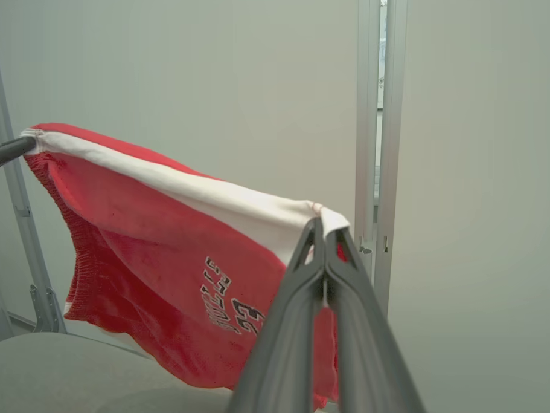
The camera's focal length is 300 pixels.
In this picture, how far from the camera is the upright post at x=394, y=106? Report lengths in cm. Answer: 48.2 centimetres
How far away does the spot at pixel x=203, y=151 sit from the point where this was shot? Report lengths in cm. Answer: 65.3 centimetres
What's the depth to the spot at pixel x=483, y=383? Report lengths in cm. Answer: 52.4 centimetres
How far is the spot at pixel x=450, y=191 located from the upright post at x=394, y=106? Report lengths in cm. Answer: 17.6 centimetres
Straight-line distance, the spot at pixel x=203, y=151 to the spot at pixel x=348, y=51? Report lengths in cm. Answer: 35.3 centimetres
